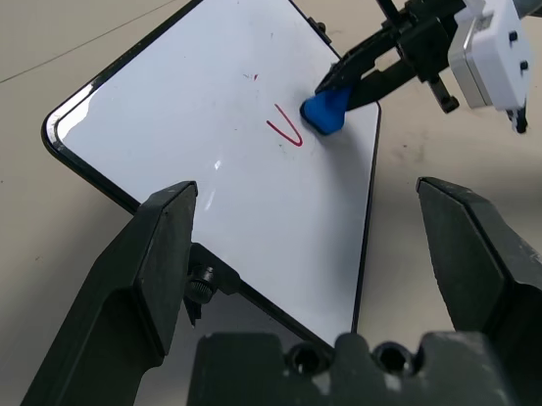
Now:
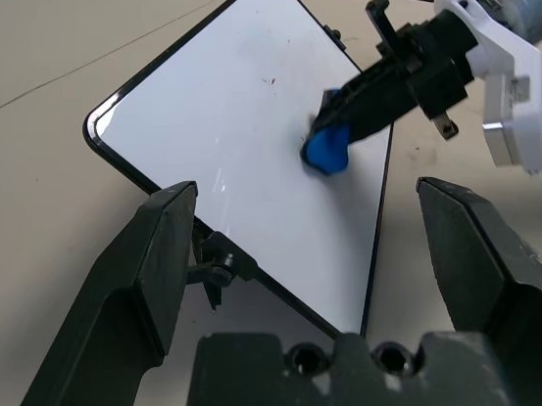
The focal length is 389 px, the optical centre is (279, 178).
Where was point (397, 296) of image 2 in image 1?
[386, 302]
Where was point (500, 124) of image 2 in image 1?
moved
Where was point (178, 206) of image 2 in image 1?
on the gripper
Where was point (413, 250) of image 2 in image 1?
[402, 253]
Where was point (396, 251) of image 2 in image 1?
[385, 254]
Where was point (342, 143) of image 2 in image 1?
moved
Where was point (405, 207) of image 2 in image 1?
[393, 207]
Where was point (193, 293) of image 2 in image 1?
hidden
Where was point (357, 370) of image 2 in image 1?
on the gripper
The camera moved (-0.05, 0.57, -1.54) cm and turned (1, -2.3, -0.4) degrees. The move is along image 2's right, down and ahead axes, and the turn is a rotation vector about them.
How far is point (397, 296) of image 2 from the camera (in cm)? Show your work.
In image 1: (386, 302)
Lens distortion: small
Without the rotation = (386, 302) rotated by (-1, 2.3, 0.4) degrees = (403, 312)
Parallax in y = 312 − 296 = 16 px
Pixels from centre = 312 − 178 = 134 px
Depth = (focal length × move down − pixels from centre × move ahead) / parallax = (389 × 0.57 − 134 × (-1.54)) / 16 = (221.73 − (-206.36)) / 16 = 428.09 / 16 = 26.8 cm
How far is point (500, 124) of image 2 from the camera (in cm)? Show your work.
In image 1: it moved, so can't triangulate
Depth by eye ≈ 20.1 cm
